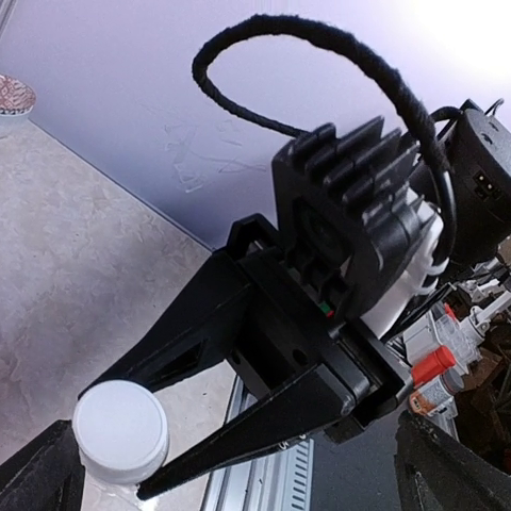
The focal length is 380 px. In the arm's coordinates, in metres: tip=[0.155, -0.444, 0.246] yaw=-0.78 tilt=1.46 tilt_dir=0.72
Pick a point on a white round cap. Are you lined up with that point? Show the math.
White round cap: at (119, 425)
Going straight down, the gripper lands at: (195, 469)
Gap right in the picture ≈ -0.029 m
Gap up in the picture ≈ 0.004 m
Picture right, in the arm's axes = (cos(yaw), sin(yaw)) = (cos(-0.78), sin(-0.78)) = (0.711, -0.703)
Picture up, in the arm's axes = (-sin(yaw), cos(yaw)) = (0.703, 0.711)
Move = gap right × picture right + gap up × picture up = -0.029 × (0.711, -0.703) + 0.004 × (0.703, 0.711) = (-0.018, 0.023) m
New position = tip + move = (0.155, -0.444) + (-0.018, 0.023) = (0.137, -0.421) m
Length of the move = √((-0.018)² + 0.023²) = 0.029 m
Lined up (within 0.02 m)? 0.029 ≥ 0.02, so no
